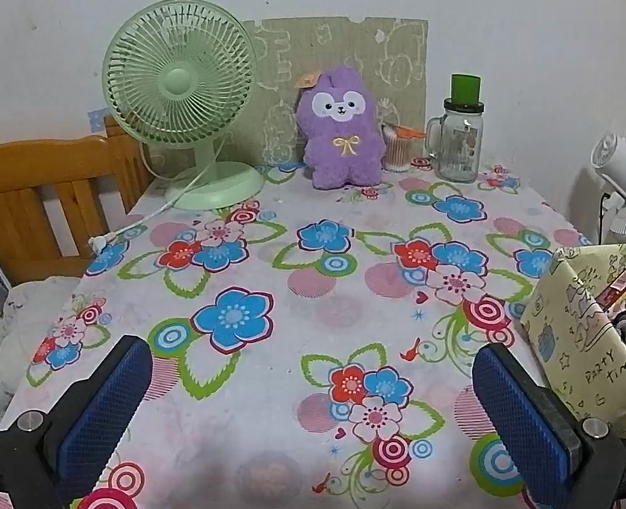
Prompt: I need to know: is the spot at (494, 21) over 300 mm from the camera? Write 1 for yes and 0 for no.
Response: 1

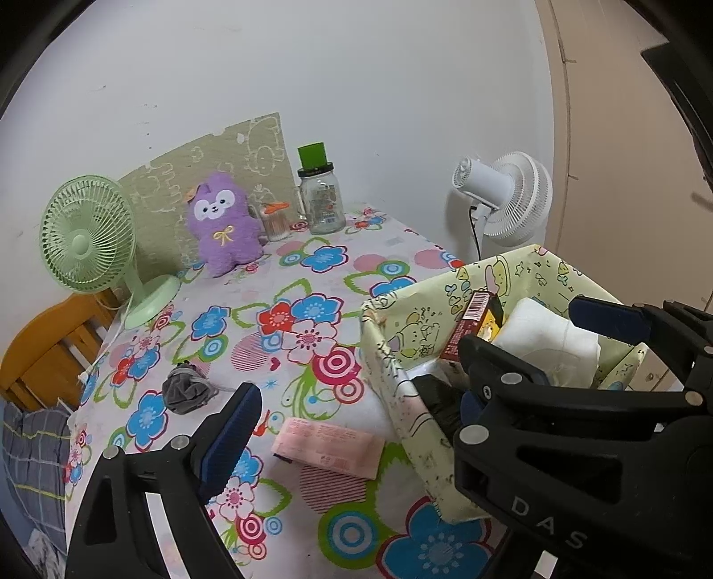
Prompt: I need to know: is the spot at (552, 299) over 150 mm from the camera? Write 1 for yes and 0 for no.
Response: 1

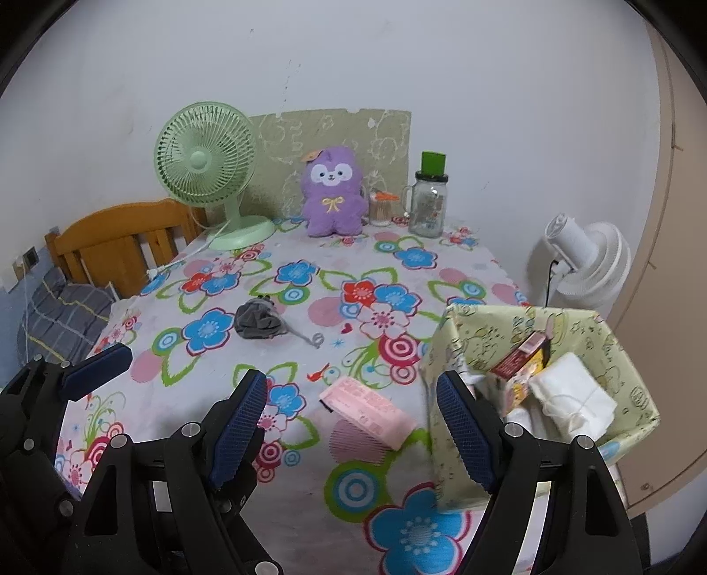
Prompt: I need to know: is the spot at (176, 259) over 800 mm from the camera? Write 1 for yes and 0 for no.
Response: 0

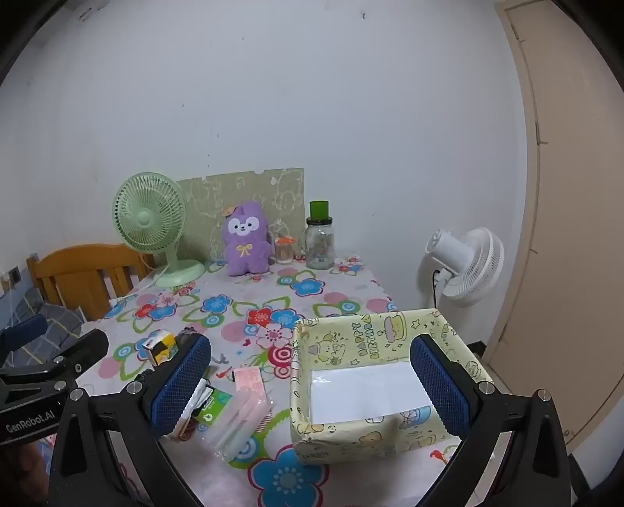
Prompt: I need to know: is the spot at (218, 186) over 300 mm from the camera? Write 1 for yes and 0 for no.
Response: 1

